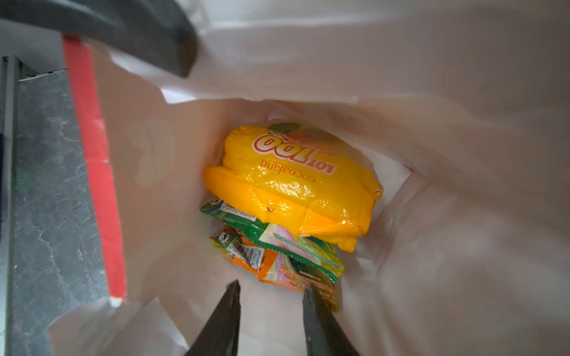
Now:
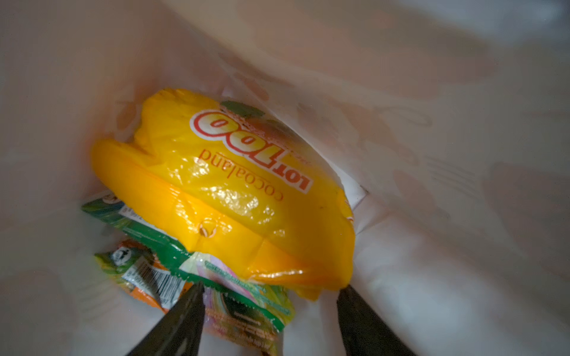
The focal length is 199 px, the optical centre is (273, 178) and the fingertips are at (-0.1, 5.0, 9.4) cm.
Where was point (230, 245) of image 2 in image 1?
[286, 215]
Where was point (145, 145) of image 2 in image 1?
[229, 165]
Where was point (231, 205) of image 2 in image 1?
[283, 190]
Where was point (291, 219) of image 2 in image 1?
[322, 192]
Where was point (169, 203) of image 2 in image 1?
[247, 195]
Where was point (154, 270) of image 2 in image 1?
[243, 246]
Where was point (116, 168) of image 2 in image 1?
[217, 181]
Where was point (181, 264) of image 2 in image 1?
[259, 236]
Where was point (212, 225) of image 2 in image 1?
[274, 204]
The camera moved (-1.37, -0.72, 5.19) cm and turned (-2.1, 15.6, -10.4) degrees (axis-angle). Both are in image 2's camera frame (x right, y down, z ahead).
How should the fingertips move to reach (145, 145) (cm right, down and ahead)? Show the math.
In image 1: (229, 165)
Lens distortion: small
With the camera's turn undone = (229, 165) rotated by (2.1, -15.6, 10.4) degrees = (171, 142)
Shift in x = 171 − 145 = 26 px
Pixels from centre = 171 − 273 = -102 px
Depth = (focal length × move right − pixels from centre × move ahead) / shift = (199 × (-1.37) − (-102) × 5.19) / 26 = (-272.63 − (-529.38)) / 26 = 256.75 / 26 = 9.9 cm
Right of the camera = (x − centre x) × depth / focal length = (145 − 273) × 9.9 / 199 = -6.4 cm
Down from the camera = (y − centre y) × depth / focal length = (145 − 178) × 9.9 / 199 = -1.6 cm
Offset = (right, down, depth) − fingertips = (-6.4, -1.6, 9.9) − (-0.1, 5.0, 9.4) = (-6.3, -6.6, 0.5) cm
Between the fingers? no
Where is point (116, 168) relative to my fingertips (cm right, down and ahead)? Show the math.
In image 1: (217, 181)
Lens distortion: small
With the camera's turn undone = (217, 181) rotated by (2.1, -15.6, 10.4) degrees = (153, 157)
Shift in x = 153 − 116 = 37 px
Pixels from centre = 153 − 273 = -120 px
Depth = (focal length × move right − pixels from centre × move ahead) / shift = (199 × (-1.37) − (-120) × 5.19) / 37 = (-272.63 − (-622.8)) / 37 = 350.17 / 37 = 9.5 cm
Right of the camera = (x − centre x) × depth / focal length = (116 − 273) × 9.5 / 199 = -7.5 cm
Down from the camera = (y − centre y) × depth / focal length = (168 − 178) × 9.5 / 199 = -0.5 cm
Offset = (right, down, depth) − fingertips = (-7.5, -0.5, 9.5) − (-0.1, 5.0, 9.4) = (-7.4, -5.5, 0.1) cm
Between the fingers? no
